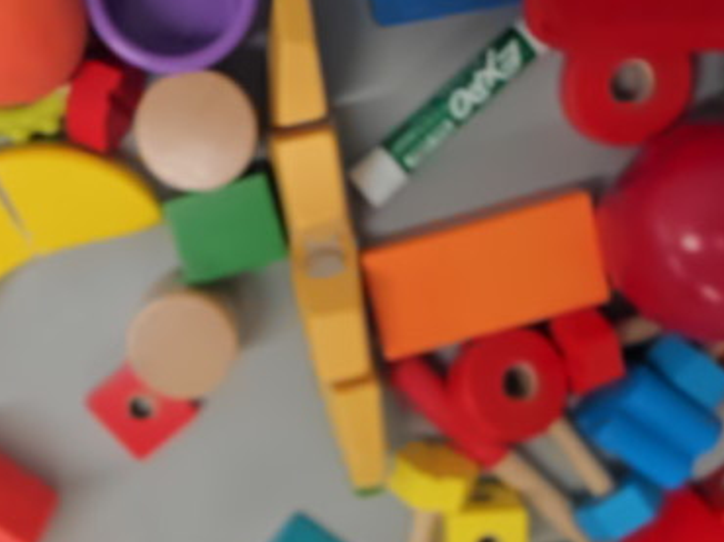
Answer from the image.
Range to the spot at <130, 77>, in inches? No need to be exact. 14 in
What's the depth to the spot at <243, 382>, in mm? 418 mm
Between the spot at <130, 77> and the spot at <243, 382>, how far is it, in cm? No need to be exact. 13 cm
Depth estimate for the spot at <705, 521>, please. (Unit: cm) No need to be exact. 41 cm
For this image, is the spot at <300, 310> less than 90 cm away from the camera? Yes
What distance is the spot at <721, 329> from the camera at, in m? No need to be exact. 0.36 m
